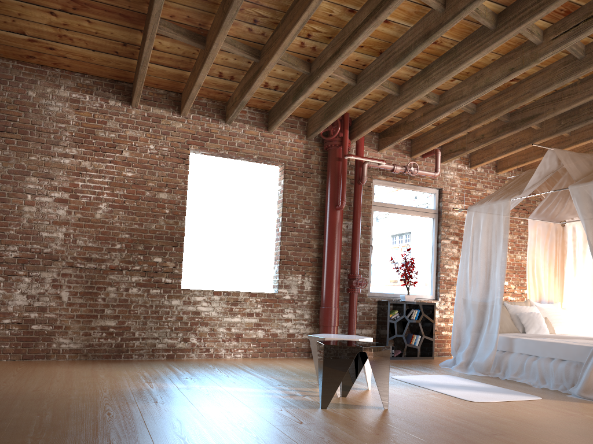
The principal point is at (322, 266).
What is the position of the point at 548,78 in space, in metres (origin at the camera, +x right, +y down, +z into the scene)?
(2.48, -2.06, 5.60)

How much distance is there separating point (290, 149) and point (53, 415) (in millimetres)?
4798

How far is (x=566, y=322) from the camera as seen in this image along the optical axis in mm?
6980

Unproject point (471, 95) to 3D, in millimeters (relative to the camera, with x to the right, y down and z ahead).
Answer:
(1704, -1960, 5865)

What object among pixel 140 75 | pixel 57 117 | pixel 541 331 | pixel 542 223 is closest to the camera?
pixel 140 75

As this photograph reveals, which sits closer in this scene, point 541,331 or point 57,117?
point 57,117

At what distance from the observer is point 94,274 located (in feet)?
19.8

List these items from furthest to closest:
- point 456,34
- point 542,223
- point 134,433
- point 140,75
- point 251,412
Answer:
point 542,223 → point 140,75 → point 456,34 → point 251,412 → point 134,433

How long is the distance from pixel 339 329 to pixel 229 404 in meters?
3.58

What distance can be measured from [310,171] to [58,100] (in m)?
3.23

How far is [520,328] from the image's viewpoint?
659cm

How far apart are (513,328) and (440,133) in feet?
9.50

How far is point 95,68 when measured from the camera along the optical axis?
19.4ft

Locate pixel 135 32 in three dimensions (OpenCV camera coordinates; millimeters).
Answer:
(-1891, -2361, 5146)

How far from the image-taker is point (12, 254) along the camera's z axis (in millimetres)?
5691

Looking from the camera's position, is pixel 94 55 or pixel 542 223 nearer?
pixel 94 55

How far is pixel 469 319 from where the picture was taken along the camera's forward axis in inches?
256

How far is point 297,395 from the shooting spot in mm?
4353

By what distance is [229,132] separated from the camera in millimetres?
6776

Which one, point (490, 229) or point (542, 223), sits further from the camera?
point (542, 223)

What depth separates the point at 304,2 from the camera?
14.2 feet

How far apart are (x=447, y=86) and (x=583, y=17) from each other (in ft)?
5.93

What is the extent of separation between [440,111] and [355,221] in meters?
1.86
